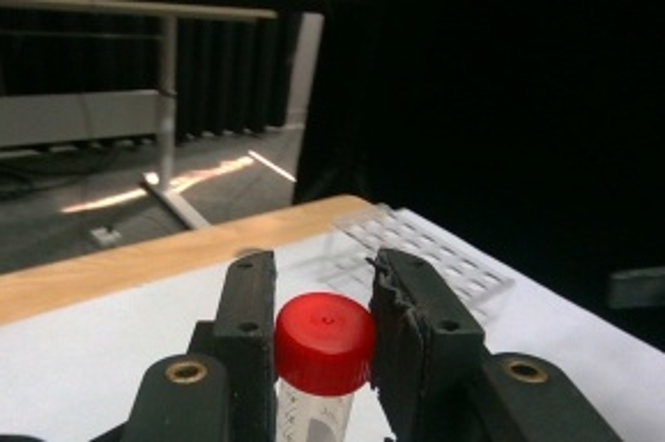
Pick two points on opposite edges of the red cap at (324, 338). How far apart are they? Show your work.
Physical size: about 2.0 cm
Opposite edges: (324, 293), (324, 394)
Apparent size = 394 - 293 = 101 px
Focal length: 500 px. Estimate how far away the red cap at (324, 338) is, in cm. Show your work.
Distance from the camera = focal length * physical size / apparent size = 500 * 2.0 / 101 = 9.9 cm
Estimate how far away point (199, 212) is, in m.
1.871
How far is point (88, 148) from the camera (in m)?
2.197
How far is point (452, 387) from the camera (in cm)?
7.6
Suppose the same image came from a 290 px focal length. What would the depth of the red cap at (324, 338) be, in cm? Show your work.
Distance from the camera = focal length * physical size / apparent size = 290 * 2.0 / 101 = 5.7 cm
